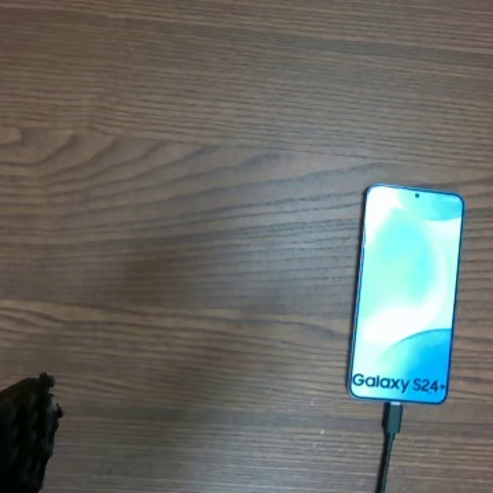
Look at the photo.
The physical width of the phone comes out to 74 millimeters.
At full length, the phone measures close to 156 millimeters.
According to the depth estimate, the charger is 325 millimeters from the camera.
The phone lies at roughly 328 millimeters from the camera.
